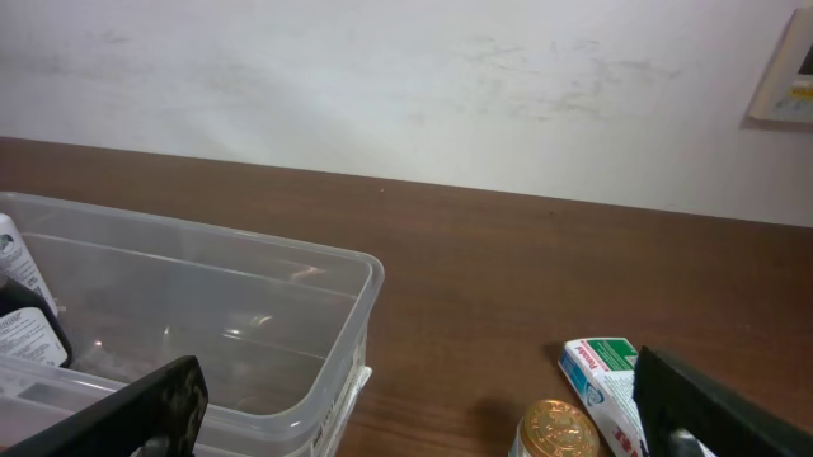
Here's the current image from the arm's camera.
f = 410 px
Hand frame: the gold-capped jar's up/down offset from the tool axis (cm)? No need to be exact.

12cm down

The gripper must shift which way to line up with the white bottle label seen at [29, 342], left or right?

left

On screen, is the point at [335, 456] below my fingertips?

yes

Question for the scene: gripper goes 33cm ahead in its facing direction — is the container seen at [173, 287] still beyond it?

no

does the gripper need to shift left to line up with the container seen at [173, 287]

yes

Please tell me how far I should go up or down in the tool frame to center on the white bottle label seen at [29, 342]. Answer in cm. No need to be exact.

10cm down

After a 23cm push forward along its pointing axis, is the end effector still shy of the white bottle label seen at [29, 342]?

no

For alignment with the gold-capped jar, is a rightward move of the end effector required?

yes

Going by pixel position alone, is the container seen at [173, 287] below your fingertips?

no

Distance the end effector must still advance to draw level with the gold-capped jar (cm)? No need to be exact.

8cm

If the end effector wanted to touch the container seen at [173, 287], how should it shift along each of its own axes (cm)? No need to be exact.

18cm left; 10cm down; 20cm forward

